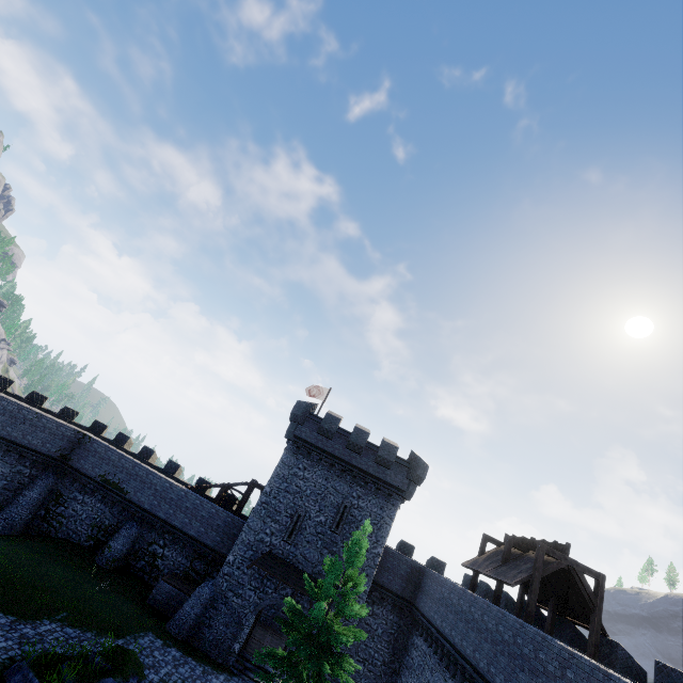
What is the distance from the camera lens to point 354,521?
2553 centimetres

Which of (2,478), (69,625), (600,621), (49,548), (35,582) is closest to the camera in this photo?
(600,621)

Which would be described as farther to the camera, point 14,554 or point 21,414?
point 21,414

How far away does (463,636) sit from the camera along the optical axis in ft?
56.6

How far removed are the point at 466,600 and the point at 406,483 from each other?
28.5 feet

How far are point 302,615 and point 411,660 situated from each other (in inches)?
464

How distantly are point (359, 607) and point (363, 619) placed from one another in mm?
12697

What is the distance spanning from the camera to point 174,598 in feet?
78.1

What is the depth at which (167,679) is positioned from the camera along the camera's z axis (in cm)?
1742

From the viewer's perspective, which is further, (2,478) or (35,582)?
(2,478)

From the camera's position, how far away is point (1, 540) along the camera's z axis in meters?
22.8

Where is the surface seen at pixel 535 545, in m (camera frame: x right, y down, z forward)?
(10.56, 11.14, 18.61)

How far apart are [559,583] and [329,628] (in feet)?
38.1

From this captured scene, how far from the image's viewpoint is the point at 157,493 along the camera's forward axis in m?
28.2

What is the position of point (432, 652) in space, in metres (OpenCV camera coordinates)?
(5.39, 18.36, 20.16)

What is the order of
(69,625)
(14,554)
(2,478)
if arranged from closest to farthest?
(69,625) → (14,554) → (2,478)

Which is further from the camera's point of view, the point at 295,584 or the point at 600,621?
the point at 295,584

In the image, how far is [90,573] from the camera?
23.5 meters

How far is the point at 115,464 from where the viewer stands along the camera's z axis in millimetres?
28938

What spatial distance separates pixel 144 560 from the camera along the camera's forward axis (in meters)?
26.6

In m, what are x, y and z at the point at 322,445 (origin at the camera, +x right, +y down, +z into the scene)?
(-1.49, 8.31, 27.27)

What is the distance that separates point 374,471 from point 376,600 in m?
9.56

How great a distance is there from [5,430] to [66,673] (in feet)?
70.8
